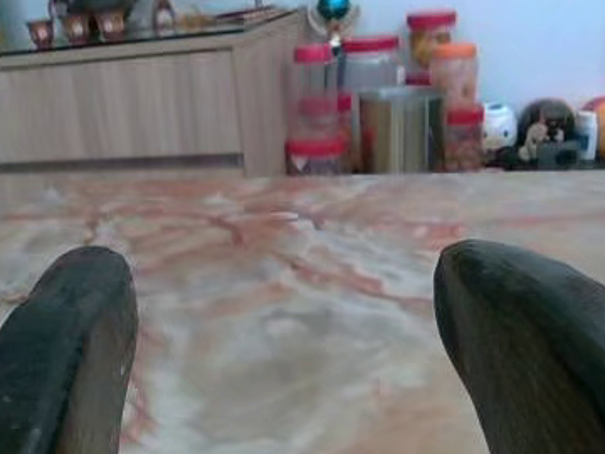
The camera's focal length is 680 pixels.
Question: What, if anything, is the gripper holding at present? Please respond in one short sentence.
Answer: The gripper is not holding anything.

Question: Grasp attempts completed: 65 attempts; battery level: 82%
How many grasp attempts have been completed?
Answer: 65 attempts

Question: Is it the jars at <370, 66> or the spot at <353, 438> that's farther from the camera?
Answer: The jars at <370, 66>

Question: Give me the depth of the spot at <587, 353>.
Answer: 0.071 meters

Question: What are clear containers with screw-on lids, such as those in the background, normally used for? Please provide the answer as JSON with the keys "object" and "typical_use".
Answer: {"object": "clear container with lid", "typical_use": "storing food or other small items"}

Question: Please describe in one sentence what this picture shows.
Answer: The picture shows two dark gripper fingers in front of a marble-patterned surface, with a light wood-grain cabinet and several lidded containers in the background.

